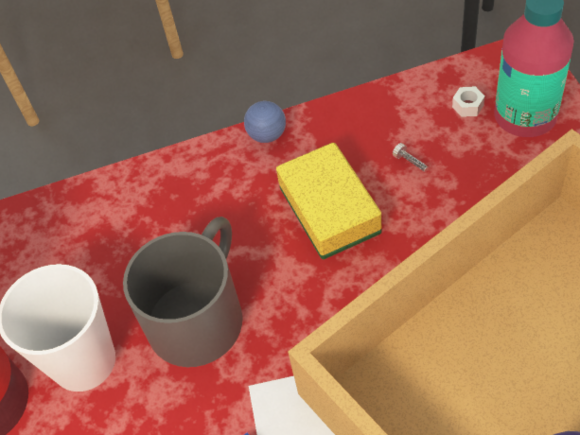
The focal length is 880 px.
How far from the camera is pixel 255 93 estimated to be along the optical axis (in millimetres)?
2034

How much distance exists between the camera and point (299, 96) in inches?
79.24

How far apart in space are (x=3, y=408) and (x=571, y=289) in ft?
1.513

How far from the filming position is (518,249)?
0.740 meters

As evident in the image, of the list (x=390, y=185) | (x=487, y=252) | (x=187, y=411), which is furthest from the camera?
(x=390, y=185)

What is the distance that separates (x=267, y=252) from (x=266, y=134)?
118 millimetres

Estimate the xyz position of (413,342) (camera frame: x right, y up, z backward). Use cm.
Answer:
(9.9, -10.0, -70.0)

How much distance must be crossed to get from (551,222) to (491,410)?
0.183 m

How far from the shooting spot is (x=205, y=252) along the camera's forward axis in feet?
2.329

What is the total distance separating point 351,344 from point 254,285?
12.2cm

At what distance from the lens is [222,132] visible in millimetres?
855

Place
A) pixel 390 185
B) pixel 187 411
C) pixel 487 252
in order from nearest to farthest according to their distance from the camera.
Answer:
pixel 187 411
pixel 487 252
pixel 390 185

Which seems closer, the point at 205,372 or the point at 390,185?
the point at 205,372

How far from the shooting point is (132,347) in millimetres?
730

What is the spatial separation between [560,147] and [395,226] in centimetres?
15.5

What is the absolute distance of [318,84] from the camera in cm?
202.9

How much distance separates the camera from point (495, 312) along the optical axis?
2.324 ft

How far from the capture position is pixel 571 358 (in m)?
0.679

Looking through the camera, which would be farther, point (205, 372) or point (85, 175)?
point (85, 175)

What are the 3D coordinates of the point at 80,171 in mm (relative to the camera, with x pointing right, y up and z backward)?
(-467, 102, -1953)

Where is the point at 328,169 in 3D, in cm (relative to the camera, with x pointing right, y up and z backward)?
(3.4, 4.2, -77.5)

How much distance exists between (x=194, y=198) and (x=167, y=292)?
0.104 m
